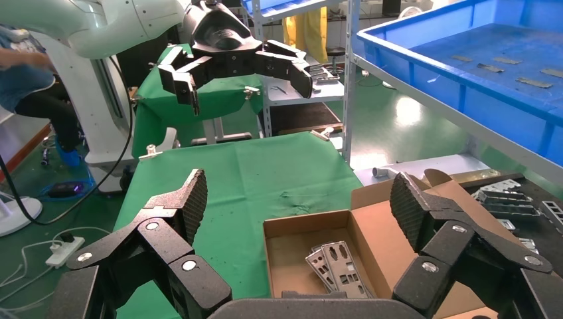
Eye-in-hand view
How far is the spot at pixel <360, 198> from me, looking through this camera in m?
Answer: 0.553
